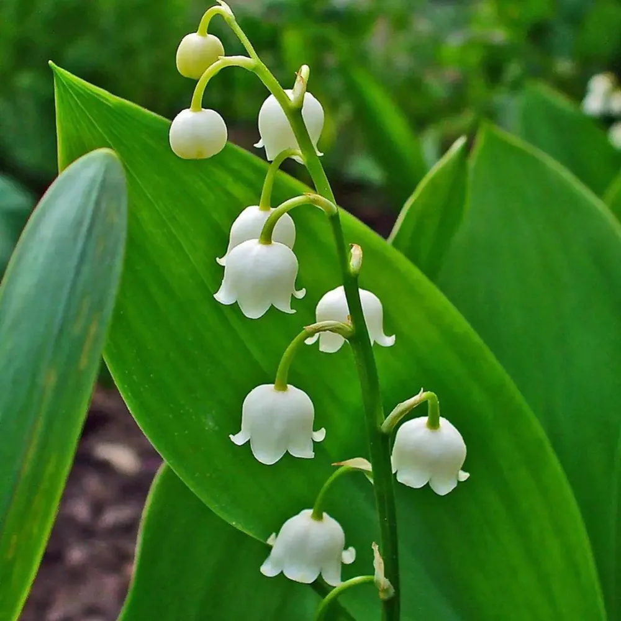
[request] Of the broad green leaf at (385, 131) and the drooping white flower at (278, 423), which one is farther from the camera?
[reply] Between the drooping white flower at (278, 423) and the broad green leaf at (385, 131), the greater distance from the camera belongs to the broad green leaf.
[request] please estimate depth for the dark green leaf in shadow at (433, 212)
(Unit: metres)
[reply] The camera is separated from the dark green leaf in shadow at (433, 212) by 0.127 metres.
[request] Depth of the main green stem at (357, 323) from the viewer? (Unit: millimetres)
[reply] Relative to the camera, the main green stem at (357, 323) sits at a depth of 89 millimetres.
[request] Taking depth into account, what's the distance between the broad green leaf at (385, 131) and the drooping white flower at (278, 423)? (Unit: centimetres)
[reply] The straight-line distance between the broad green leaf at (385, 131) and the drooping white flower at (278, 423) is 11.2 centimetres.
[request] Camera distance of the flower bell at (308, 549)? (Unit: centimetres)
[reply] The flower bell at (308, 549) sits 9.9 centimetres from the camera.
